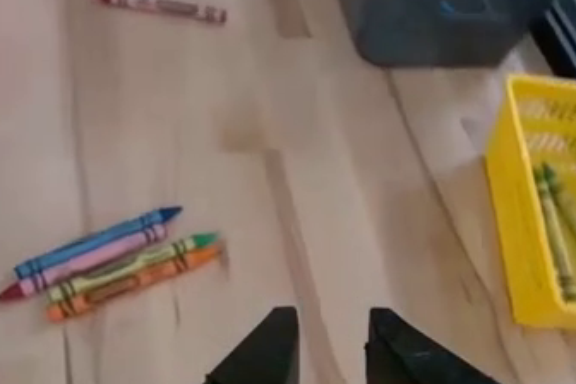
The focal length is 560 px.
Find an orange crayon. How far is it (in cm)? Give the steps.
Position in the image: (192, 259)
Edge pixels: (49, 315), (222, 249)
Size in pixels = sqrt((222 - 49)^2 + (315 - 249)^2) = 185 px
Real size: about 9.4 cm
Distance = focal length * real size / size in pixels = 560 * 9.4 / 185 = 28.5 cm
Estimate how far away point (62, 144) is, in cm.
32.6
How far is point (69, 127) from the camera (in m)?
0.333
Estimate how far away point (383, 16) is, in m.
0.365
